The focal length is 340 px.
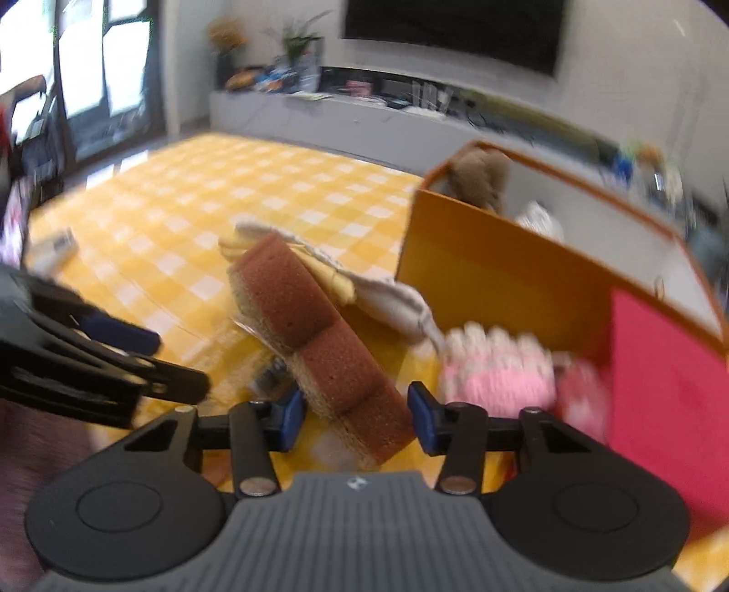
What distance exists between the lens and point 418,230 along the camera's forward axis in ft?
0.784

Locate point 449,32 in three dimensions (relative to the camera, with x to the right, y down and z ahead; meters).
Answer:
(0.444, -1.375, 1.256)

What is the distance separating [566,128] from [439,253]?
1.722 m

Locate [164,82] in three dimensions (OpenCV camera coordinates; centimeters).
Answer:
(-151.7, -173.6, 188.7)

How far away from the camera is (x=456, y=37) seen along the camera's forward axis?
49.53 inches

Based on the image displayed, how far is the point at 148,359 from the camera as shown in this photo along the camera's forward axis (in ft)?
0.426

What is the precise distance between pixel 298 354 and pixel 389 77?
80.63 inches

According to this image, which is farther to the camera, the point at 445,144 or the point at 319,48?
the point at 319,48

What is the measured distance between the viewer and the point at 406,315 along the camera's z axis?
7.96 inches

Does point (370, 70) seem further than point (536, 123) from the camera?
Yes

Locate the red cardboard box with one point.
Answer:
(670, 387)

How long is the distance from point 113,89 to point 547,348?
10.889 ft

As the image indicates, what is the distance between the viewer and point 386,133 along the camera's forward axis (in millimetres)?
1636

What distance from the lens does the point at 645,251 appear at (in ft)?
1.011

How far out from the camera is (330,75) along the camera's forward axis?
182.4 centimetres

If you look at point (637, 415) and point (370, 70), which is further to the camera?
point (370, 70)

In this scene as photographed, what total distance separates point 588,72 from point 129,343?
6.338 feet

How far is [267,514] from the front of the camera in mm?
47
